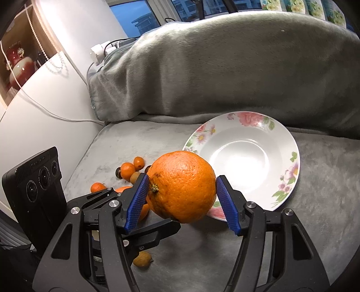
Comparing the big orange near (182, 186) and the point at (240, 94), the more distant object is the point at (240, 94).
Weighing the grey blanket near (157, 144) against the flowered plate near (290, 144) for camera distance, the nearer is the flowered plate.
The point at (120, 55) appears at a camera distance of 10.0 inches.
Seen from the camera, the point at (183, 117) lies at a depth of 12.8 inches.
